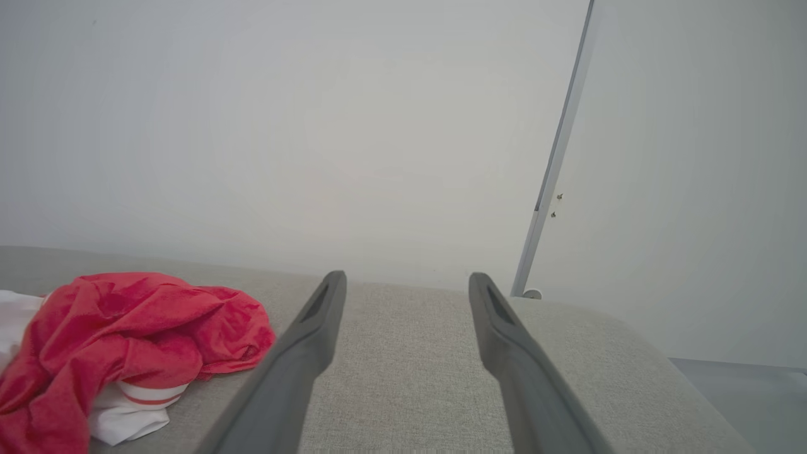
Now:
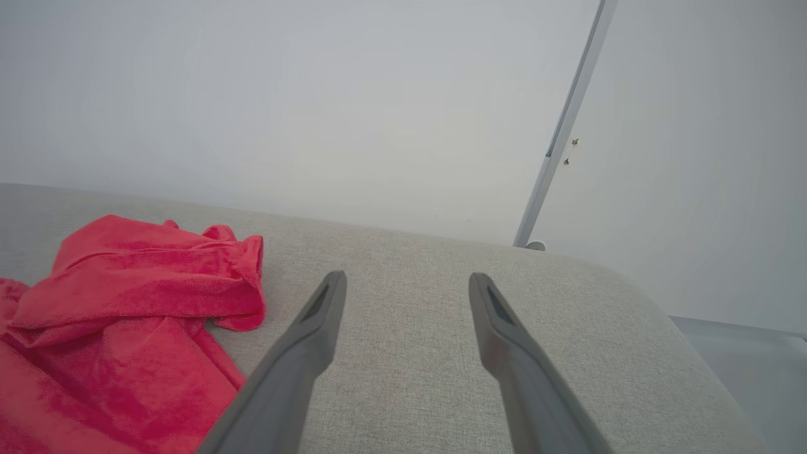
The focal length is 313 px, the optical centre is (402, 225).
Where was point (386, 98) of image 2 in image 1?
[386, 161]
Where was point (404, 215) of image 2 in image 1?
[404, 269]
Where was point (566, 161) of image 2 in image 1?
[553, 214]
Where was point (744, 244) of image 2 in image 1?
[730, 285]
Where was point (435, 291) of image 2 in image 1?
[444, 344]
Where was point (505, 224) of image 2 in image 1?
[501, 274]
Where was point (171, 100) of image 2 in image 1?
[183, 166]
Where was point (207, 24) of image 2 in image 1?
[224, 100]
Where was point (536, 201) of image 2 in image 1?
[529, 251]
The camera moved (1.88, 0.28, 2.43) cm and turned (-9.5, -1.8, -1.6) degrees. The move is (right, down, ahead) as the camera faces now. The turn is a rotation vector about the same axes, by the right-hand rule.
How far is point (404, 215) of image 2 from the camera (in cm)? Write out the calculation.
In image 1: (404, 269)
Lens distortion: small
Corrected for the turn = (404, 269) rotated by (9.5, 1.8, 1.6) degrees = (413, 217)
Shift in x = 413 - 404 = 9 px, too small to triangulate
Depth by eye ≈ 63.2 cm
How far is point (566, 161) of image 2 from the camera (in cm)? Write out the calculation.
In image 1: (553, 214)
Lens distortion: small
Corrected for the turn = (553, 214) rotated by (9.5, 1.8, 1.6) degrees = (569, 165)
Shift in y = 165 - 161 = 4 px, too small to triangulate
Depth by eye ≈ 62.5 cm
